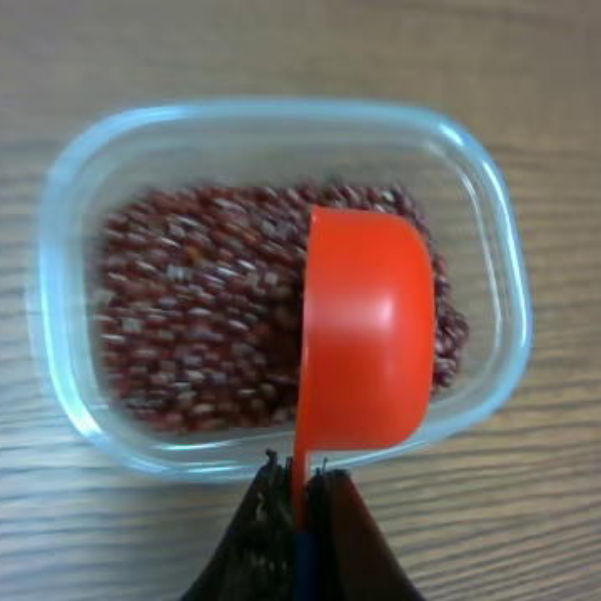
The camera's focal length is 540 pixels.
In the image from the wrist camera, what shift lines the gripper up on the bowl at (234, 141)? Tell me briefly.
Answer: 2.9 cm to the left and 4.3 cm up, roughly.
